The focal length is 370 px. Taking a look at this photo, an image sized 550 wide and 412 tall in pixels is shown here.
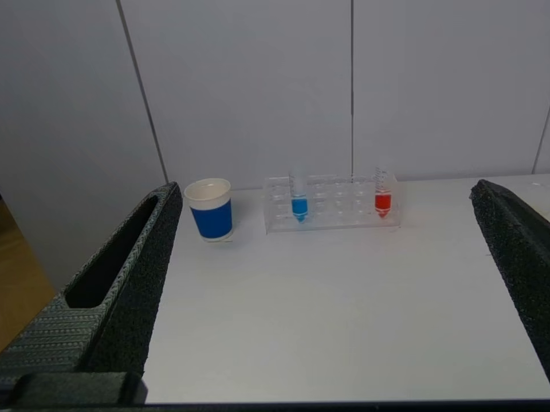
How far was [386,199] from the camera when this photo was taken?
0.616 meters

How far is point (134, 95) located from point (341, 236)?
49.6cm

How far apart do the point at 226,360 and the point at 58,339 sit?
1.331ft

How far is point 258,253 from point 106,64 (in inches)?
18.53

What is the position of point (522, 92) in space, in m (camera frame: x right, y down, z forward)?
(0.472, -0.216, 0.665)

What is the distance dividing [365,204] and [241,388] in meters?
0.374

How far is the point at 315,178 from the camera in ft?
2.607

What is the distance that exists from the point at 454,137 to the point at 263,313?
1.739 ft

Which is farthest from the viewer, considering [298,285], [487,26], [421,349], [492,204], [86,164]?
[86,164]

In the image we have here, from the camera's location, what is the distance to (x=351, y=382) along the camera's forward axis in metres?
0.396

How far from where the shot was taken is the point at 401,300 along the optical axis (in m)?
0.487

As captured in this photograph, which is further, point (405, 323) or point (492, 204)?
point (405, 323)

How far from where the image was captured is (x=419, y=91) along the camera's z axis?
685mm

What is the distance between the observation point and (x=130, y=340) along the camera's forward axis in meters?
0.084

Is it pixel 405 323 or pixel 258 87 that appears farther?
pixel 258 87

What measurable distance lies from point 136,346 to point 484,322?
471 millimetres

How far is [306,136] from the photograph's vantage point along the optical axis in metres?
0.760

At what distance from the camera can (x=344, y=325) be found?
18.22 inches

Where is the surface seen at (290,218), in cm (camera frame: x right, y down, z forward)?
(2.9, 2.2, 66.6)

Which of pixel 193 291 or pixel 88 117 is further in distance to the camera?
pixel 88 117

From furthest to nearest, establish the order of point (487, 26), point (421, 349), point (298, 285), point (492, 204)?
point (487, 26) → point (298, 285) → point (421, 349) → point (492, 204)

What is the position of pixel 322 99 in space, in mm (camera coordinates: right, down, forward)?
(93, -208, 713)

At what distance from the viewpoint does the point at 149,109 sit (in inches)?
30.34
